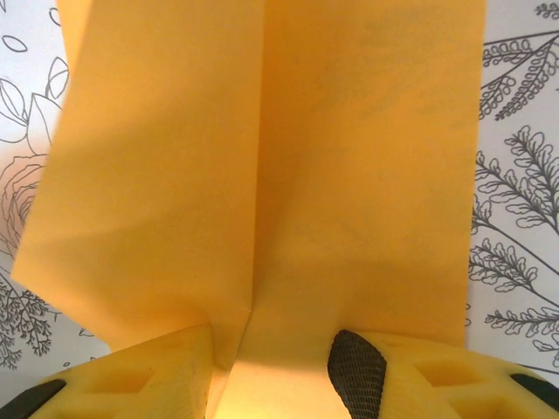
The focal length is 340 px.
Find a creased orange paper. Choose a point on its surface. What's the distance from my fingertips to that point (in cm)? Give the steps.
Where the fingertips would meet: pixel (286, 339), depth ≈ 9.3 cm
Creased orange paper: pixel (348, 98), depth ≈ 7.4 cm
Ahead = object depth − fingertip depth = 7.4 − 9.3 = -1.9 cm
Right of the fingertips ≈ 1.3 cm
Down from the fingertips ≈ -6.0 cm
Total distance = √(ahead² + right² + down²) = √((-1.9)² + 1.3² + (-6.0)²) = 6.4 cm
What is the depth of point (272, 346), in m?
0.091
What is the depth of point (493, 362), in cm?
6.7
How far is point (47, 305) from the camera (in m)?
0.105
